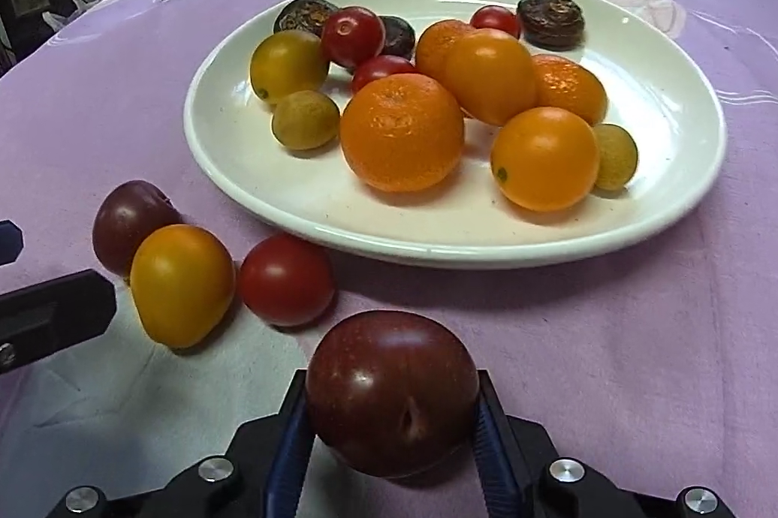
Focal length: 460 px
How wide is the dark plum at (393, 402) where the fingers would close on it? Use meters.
around 0.040 m
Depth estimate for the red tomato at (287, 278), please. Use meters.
around 0.138 m
